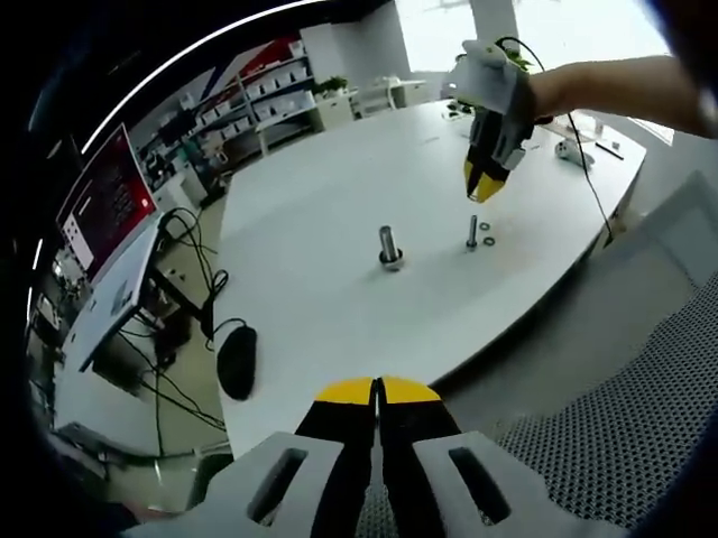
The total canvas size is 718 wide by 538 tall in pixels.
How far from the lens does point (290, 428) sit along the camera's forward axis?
0.222 m

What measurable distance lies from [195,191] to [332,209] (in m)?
3.875

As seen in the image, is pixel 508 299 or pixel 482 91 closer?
pixel 482 91

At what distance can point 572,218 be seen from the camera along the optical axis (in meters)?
0.334

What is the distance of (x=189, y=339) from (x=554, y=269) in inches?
82.75

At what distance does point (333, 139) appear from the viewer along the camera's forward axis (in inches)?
35.03

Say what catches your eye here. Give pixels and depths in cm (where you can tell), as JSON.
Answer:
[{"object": "red screen", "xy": [107, 207]}, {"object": "white table", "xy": [315, 280], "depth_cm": 36.7}, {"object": "loose washer", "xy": [487, 228], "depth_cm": 36.3}, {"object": "thick stud", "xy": [388, 247], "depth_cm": 32.0}]

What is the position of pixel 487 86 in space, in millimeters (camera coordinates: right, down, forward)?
(107, -173, 151)

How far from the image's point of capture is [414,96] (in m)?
2.646

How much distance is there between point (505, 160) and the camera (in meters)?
0.213

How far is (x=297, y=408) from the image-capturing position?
0.239 meters

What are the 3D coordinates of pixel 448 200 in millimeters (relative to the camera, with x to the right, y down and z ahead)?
(148, -141, 435)

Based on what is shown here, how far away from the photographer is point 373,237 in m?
0.406

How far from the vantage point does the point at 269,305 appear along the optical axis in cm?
35.4

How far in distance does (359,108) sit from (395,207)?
10.040 feet

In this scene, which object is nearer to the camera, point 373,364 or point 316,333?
point 373,364

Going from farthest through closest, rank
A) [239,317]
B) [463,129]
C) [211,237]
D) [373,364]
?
[211,237] → [463,129] → [239,317] → [373,364]

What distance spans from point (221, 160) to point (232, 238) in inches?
173.77
